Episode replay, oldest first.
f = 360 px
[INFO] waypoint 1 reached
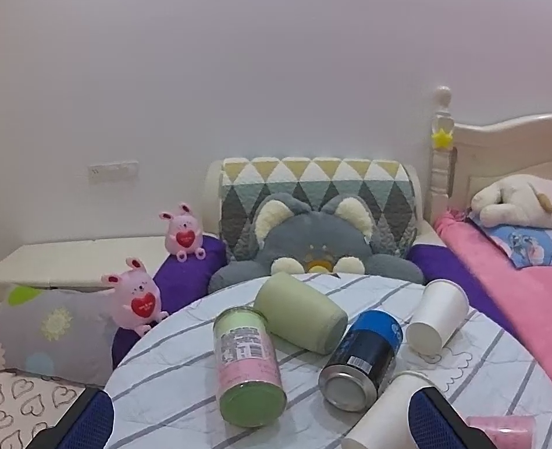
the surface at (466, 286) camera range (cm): 81.3
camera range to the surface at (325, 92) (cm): 119.3
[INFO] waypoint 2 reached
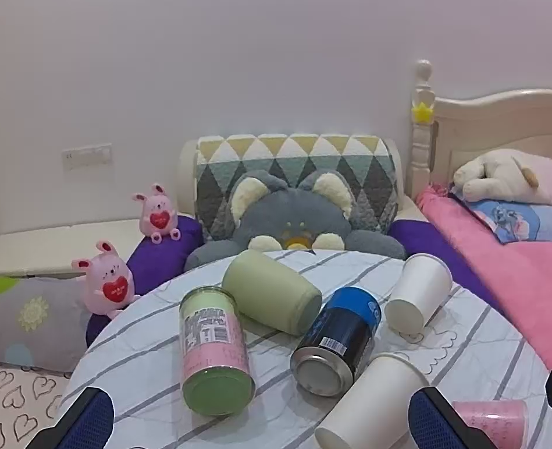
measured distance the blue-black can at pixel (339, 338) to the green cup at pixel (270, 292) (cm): 10.6
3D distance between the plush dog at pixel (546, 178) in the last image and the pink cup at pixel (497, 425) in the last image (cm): 123.6
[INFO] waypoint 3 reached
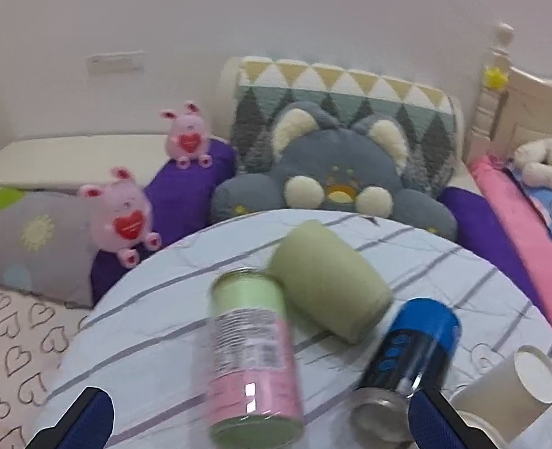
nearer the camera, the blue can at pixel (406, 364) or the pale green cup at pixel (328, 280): blue can
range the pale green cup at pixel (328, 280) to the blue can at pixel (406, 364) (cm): 9.5
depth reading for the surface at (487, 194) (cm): 93.4
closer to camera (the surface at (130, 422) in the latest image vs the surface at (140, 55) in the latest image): surface at (130, 422) in the latest image
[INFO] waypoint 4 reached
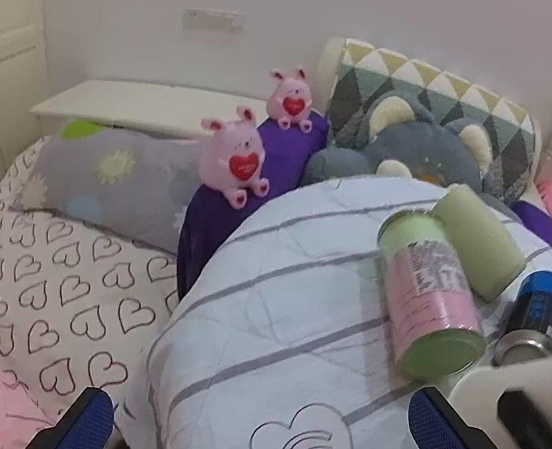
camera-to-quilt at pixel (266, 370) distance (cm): 21.3
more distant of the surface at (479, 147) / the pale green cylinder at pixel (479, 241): surface at (479, 147)
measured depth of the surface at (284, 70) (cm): 118.0
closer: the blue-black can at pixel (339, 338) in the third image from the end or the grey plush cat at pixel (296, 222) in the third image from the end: blue-black can
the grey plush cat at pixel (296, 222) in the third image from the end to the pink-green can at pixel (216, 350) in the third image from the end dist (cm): 71.8
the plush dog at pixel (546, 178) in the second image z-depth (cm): 104.7
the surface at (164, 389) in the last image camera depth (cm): 21.4
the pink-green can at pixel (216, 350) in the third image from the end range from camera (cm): 28.2
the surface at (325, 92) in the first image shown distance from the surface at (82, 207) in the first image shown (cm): 108.5
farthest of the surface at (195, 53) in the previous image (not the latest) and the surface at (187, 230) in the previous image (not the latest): surface at (195, 53) in the previous image (not the latest)
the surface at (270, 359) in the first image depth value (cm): 32.3
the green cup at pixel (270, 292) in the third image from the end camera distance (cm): 38.1
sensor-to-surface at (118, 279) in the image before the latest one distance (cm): 55.5
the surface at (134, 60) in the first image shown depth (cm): 117.9
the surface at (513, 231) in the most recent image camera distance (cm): 42.0
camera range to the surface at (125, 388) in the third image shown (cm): 24.0
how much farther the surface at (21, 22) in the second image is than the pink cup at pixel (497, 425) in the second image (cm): 81.5
